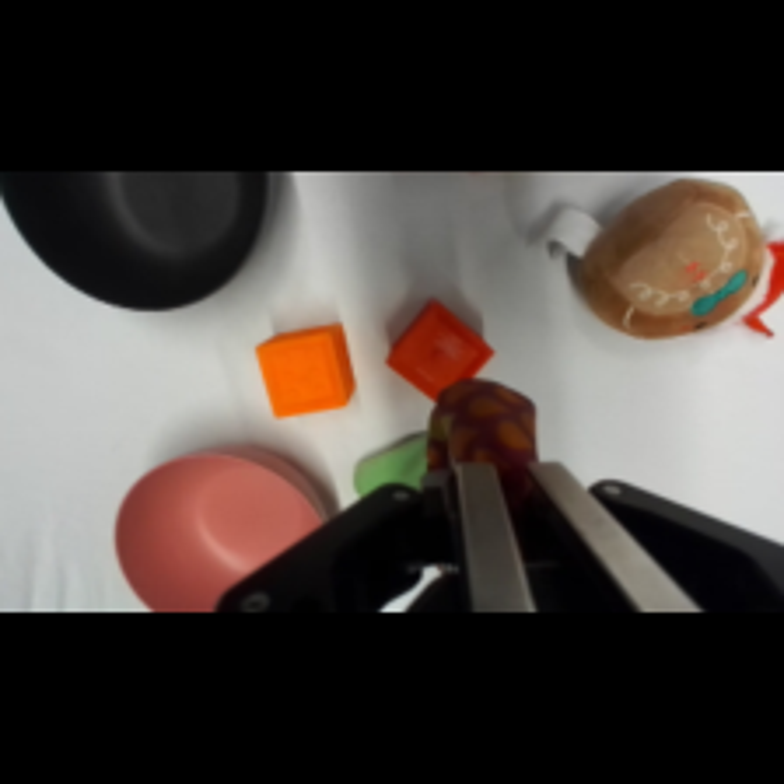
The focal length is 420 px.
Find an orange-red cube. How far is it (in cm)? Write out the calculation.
Position in the image: (309, 372)
Endpoints: (299, 335), (315, 410)
Apparent size = sqrt((315 - 299)^2 + (410 - 335)^2) = 77 px
Physical size: about 5.6 cm
Distance from the camera = focal length * physical size / apparent size = 420 * 5.6 / 77 = 30.5 cm
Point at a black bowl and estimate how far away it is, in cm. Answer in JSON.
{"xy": [138, 239], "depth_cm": 32.7}
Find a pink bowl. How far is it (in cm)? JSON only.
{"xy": [197, 526], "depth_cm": 39.1}
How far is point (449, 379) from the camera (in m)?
0.300
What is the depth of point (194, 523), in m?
0.390
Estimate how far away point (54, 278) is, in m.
0.342
